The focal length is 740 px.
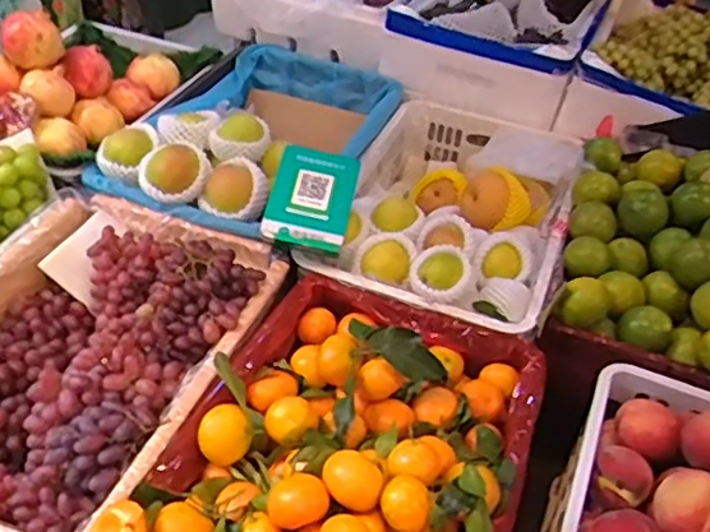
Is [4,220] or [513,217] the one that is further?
[513,217]

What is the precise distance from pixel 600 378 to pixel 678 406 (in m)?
0.10

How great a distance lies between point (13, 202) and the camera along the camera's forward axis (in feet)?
3.35

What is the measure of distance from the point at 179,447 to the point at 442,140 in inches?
33.76

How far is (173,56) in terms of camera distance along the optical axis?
4.581 ft

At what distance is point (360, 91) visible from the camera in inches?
54.15

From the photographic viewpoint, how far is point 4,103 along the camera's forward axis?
111.0cm

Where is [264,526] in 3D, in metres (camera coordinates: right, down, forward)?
(-0.085, 0.247, 0.698)

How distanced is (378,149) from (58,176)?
1.669ft

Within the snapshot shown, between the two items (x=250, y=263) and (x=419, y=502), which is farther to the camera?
(x=250, y=263)

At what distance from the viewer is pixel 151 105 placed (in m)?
1.26

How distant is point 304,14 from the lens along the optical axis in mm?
1444

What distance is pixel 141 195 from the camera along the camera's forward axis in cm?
103.6

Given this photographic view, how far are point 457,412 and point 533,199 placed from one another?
50.9 centimetres

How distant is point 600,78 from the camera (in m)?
1.28

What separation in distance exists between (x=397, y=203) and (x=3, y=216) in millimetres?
546

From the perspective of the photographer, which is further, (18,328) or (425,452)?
(18,328)

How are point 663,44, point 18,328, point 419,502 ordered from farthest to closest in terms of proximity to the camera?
1. point 663,44
2. point 18,328
3. point 419,502

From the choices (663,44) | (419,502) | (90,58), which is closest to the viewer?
(419,502)

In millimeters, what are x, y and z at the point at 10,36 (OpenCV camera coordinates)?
(-522, -349, 1117)

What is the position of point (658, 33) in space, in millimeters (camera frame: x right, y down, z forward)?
(609, -467, 1480)

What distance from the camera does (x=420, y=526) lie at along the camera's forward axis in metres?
0.68

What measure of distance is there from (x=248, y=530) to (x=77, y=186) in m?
0.60
